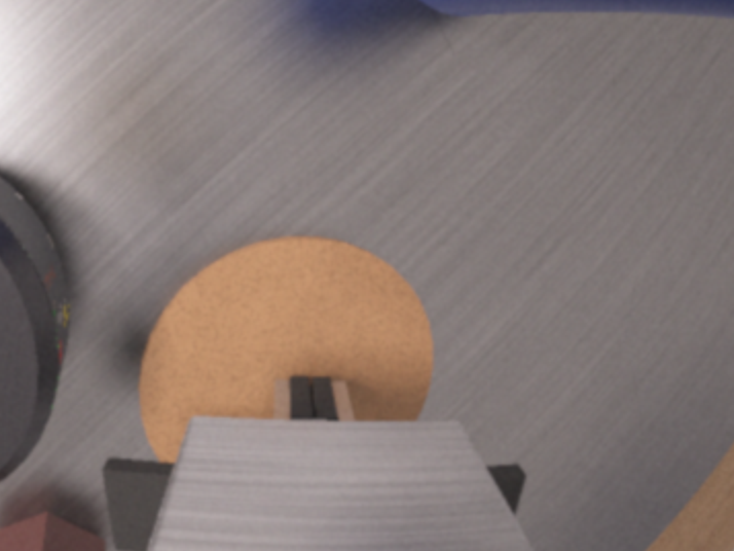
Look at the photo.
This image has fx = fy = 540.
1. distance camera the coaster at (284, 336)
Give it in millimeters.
149 mm
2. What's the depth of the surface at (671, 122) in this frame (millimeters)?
201 mm
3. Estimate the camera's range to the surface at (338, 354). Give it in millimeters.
158 mm
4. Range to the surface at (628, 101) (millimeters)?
187 mm
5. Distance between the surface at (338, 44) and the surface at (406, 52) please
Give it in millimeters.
21 mm
